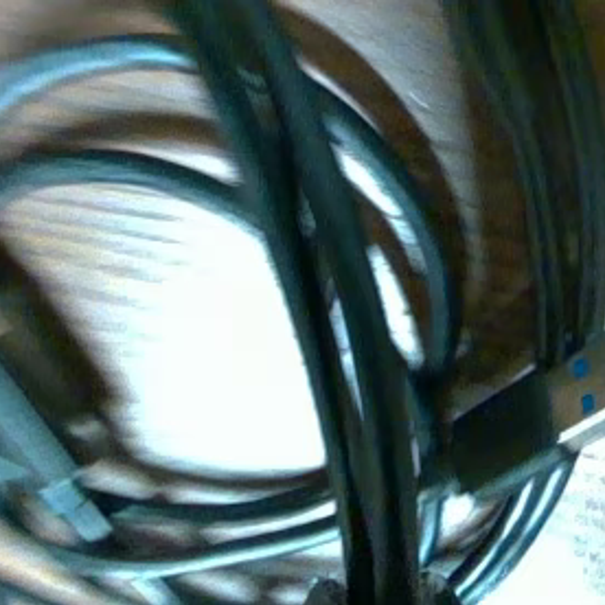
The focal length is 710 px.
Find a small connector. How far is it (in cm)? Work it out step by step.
Position in the image: (571, 404)
Edge pixels: (524, 378), (566, 453)
Apparent size = √((566 − 524)² + (453 − 378)²) = 86 px
True size ≈ 1.2 cm
Depth = focal length × true size ÷ apparent size = 710 × 1.2 ÷ 86 = 9.9 cm
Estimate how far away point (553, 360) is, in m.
0.101
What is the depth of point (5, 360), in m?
0.126
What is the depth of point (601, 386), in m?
0.093
